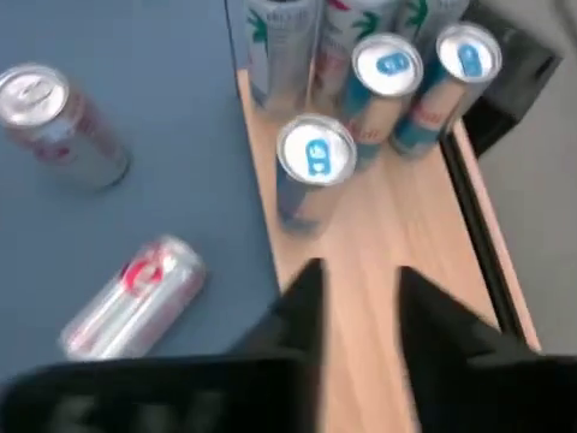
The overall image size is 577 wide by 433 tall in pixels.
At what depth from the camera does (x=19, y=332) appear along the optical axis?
15.01 inches

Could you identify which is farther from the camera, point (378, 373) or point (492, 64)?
point (378, 373)

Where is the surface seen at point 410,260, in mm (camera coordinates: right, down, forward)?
(118, 42, 366)

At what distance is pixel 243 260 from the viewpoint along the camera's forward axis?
412 mm

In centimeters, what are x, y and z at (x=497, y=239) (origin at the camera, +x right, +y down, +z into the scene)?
(22.6, 2.5, 40.0)

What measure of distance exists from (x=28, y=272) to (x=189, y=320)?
0.161 meters

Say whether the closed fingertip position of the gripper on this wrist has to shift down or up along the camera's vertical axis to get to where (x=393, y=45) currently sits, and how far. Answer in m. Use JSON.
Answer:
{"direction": "up", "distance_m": 0.144}

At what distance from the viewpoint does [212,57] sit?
0.477 meters

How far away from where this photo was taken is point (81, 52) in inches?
18.60

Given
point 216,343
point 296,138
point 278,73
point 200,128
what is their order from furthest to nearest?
point 200,128, point 216,343, point 278,73, point 296,138

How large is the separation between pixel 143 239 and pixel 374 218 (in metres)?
0.235

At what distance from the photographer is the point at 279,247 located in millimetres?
372

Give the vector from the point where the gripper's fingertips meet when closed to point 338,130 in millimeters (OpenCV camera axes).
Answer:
(13, -78, 158)

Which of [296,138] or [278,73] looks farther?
[278,73]

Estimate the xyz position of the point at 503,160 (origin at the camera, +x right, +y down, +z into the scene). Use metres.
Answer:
(0.797, -0.208, 1.369)

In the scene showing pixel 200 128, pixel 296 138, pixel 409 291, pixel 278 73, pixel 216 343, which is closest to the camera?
pixel 409 291

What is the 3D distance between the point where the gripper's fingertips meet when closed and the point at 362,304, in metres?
0.266

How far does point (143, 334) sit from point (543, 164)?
152.7cm

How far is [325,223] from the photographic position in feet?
1.129

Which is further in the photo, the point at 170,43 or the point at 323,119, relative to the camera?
the point at 170,43

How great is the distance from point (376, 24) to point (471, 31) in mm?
73

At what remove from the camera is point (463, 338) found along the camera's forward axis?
6.3 cm

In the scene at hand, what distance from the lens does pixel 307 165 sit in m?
0.257

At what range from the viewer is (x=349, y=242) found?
0.372 m

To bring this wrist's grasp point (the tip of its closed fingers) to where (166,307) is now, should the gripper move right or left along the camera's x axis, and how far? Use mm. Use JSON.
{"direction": "left", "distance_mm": 125}

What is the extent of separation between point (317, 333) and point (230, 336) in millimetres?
332

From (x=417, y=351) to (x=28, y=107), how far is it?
33.7 cm
